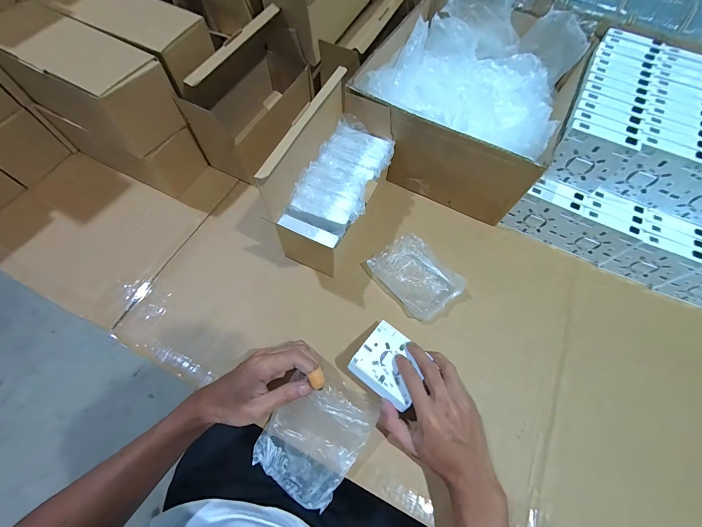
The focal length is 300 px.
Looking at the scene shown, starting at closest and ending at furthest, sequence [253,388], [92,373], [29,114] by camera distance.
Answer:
[253,388] < [29,114] < [92,373]

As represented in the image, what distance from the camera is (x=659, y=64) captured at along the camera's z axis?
0.460 metres

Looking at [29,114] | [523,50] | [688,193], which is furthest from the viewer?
[523,50]

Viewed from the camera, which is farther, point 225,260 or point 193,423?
point 225,260

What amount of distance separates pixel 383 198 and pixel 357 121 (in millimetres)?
144

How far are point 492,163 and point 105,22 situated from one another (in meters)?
0.611

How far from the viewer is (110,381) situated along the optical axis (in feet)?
3.479

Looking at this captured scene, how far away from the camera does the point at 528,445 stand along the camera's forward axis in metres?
0.396

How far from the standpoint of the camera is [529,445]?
0.396 meters

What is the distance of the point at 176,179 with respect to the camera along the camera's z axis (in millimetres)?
515

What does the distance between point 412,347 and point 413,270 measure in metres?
0.134

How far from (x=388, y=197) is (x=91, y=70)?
55.2 centimetres

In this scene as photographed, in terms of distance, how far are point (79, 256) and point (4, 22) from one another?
1.074 feet

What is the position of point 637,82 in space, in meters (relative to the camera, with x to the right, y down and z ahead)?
(0.414, -0.262, 0.440)

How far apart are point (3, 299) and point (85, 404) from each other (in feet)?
2.015

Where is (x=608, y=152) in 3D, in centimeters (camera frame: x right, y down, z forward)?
(34.5, -14.9, 40.9)

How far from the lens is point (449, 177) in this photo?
0.483 metres

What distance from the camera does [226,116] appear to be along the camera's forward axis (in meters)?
0.552

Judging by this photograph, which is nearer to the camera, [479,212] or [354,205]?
[354,205]

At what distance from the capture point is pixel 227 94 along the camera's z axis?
0.527 m

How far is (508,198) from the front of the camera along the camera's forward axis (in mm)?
469

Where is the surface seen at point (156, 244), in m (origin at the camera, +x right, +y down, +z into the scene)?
(-0.311, -0.031, 0.486)

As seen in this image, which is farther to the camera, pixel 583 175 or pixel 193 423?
pixel 583 175
